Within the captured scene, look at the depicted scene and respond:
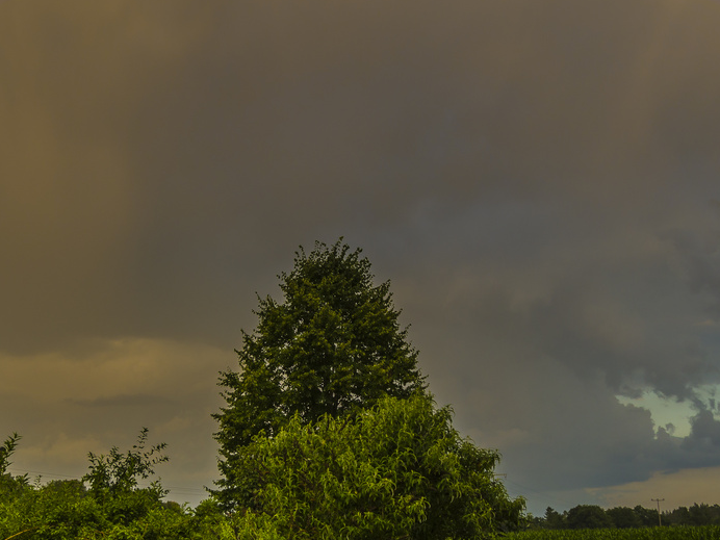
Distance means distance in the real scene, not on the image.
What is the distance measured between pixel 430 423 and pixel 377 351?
21.5 m

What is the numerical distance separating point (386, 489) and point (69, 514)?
588cm

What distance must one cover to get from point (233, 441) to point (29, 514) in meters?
21.3

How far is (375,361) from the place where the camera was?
35.5 m

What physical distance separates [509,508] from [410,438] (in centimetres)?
259

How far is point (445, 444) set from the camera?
14.4 metres

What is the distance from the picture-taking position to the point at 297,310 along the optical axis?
3642 cm

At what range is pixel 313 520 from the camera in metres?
14.7

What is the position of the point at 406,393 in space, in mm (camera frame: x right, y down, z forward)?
(1858, 5096, 34719)

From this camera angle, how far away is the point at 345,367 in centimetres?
3432

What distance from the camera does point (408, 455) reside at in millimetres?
14284

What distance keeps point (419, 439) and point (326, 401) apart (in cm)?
2045

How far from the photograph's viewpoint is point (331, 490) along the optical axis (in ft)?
45.9

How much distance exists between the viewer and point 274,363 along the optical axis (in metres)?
35.5

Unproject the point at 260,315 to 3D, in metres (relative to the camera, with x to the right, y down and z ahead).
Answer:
(-4.53, 2.06, 37.48)

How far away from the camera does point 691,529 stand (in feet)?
168

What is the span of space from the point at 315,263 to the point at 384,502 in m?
24.6

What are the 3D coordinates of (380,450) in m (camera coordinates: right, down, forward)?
(0.32, 3.06, 14.38)
